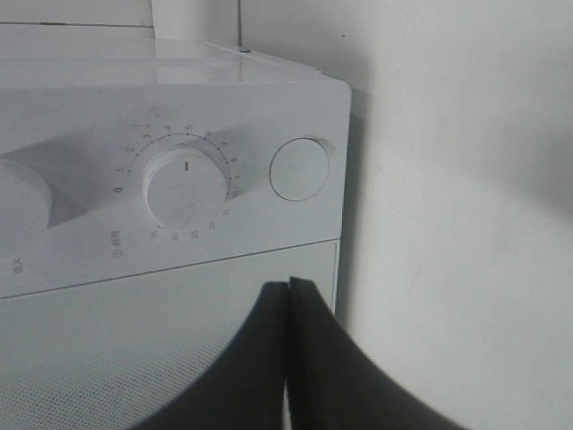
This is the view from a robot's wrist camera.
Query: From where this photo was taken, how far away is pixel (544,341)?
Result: 0.165 m
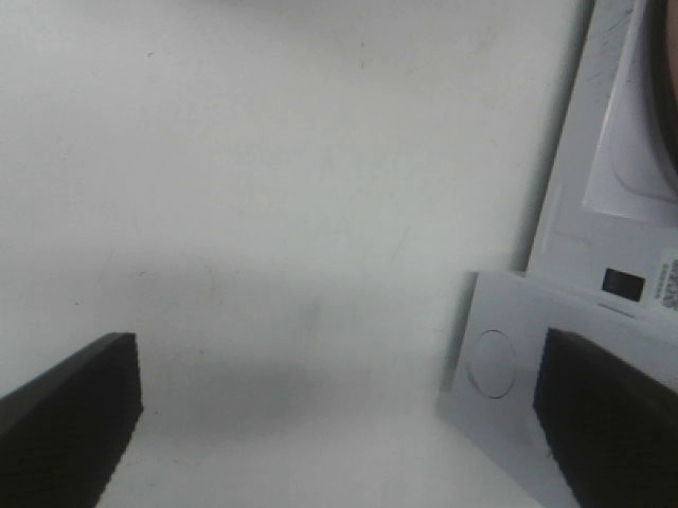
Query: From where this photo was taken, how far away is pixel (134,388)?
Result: 0.117 m
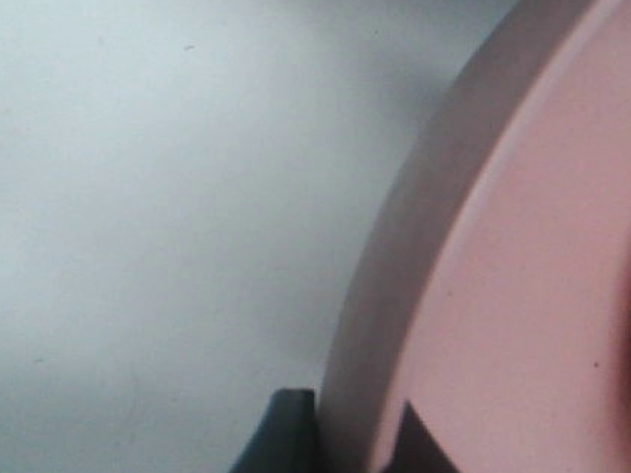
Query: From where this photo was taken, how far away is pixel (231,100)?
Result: 0.235 m
